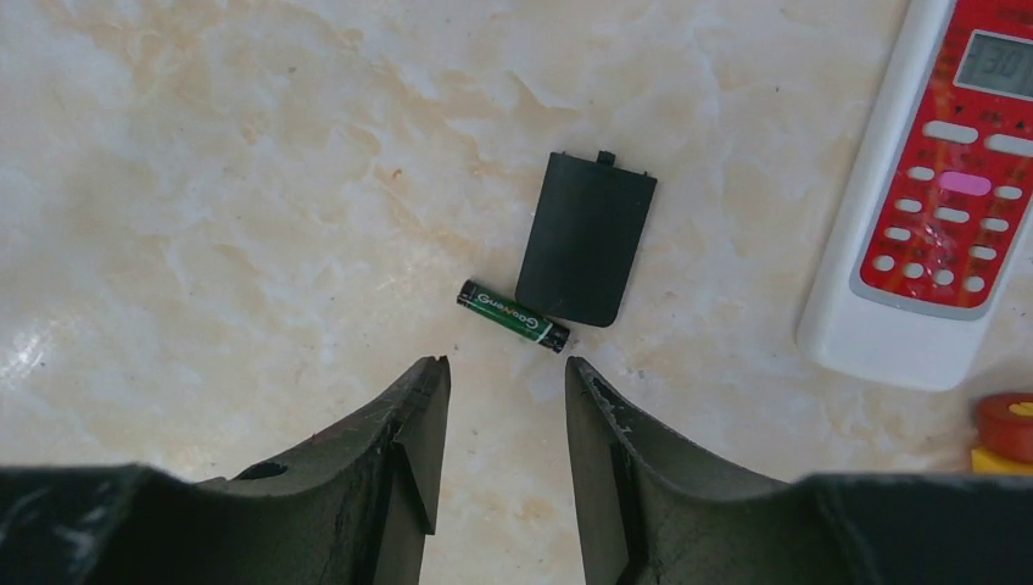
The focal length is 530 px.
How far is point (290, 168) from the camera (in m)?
0.196
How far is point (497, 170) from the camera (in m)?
0.190
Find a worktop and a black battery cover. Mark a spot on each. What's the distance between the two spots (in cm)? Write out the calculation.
Worktop: pixel (244, 146), depth ≈ 19.6 cm
Black battery cover: pixel (586, 238), depth ≈ 18.6 cm
Difference across the image ≈ 13.1 cm
Depth difference = 19.6 - 18.6 = 1.0 cm
Straight-line distance = √(difference across the image² + depth difference²) = √(13.1² + 1.0²) = 13.1 cm
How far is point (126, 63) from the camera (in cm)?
19.3
